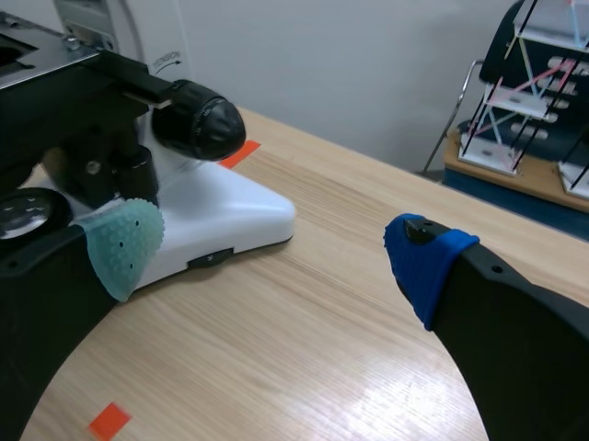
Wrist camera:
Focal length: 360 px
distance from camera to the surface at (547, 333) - 66 millimeters
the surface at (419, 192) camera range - 452 millimeters
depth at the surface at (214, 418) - 247 millimeters
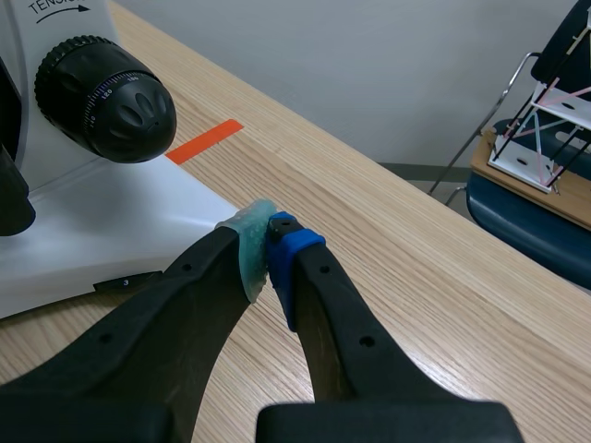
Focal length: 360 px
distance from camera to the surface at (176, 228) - 244 millimeters
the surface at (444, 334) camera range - 282 millimeters
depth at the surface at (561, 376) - 276 millimeters
